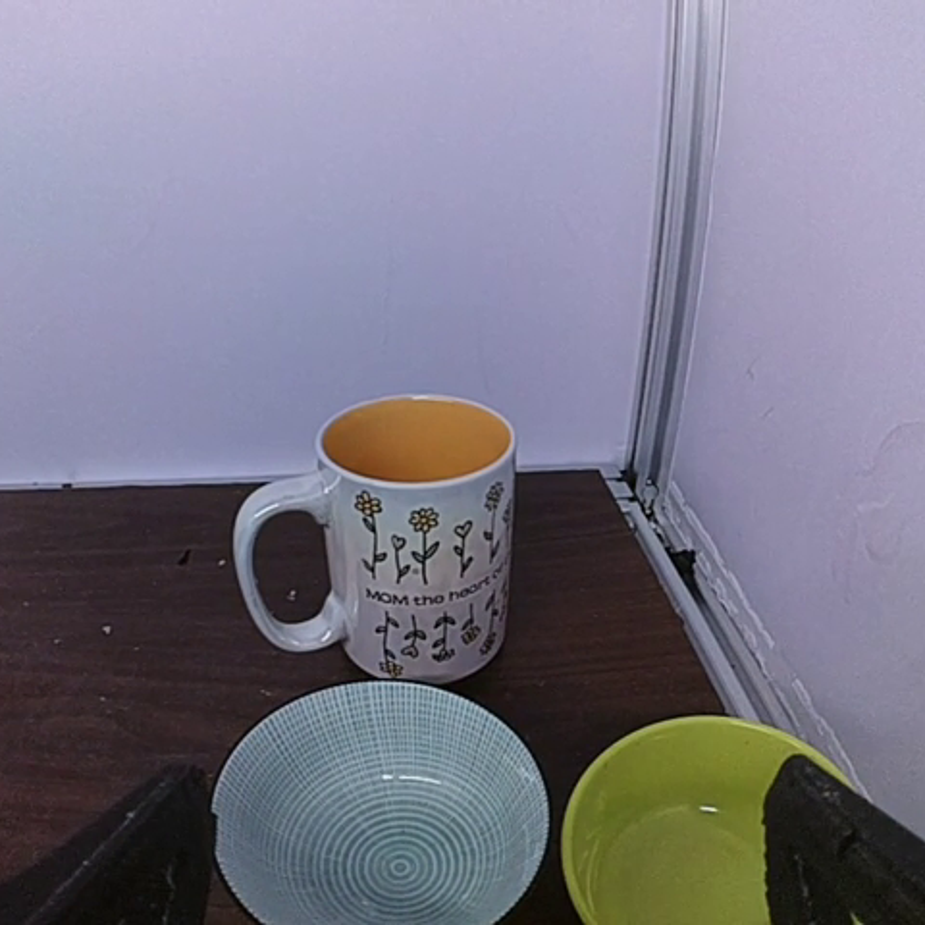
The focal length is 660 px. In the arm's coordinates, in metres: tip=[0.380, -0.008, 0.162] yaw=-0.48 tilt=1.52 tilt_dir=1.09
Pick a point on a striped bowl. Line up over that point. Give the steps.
Striped bowl: at (378, 800)
Where the gripper would land: below the image
Gap right in the image ≈ -0.040 m
Gap up in the image ≈ 0.085 m
Image right, in the arm's axes = (cos(yaw), sin(yaw)) = (cos(-0.48), sin(-0.48)) = (0.887, -0.462)
Image up, in the arm's axes = (-sin(yaw), cos(yaw)) = (0.462, 0.887)
Move = gap right · image right + gap up · image up = -0.040 · (0.887, -0.462) + 0.085 · (0.462, 0.887) = (0.004, 0.094) m
Target = tip + move = (0.380, -0.008) + (0.004, 0.094) = (0.384, 0.086) m
Length of the move = √(0.004² + 0.094²) = 0.094 m
Lined up to begin with (within 0.02 m)? 0.094 ≥ 0.02, so no
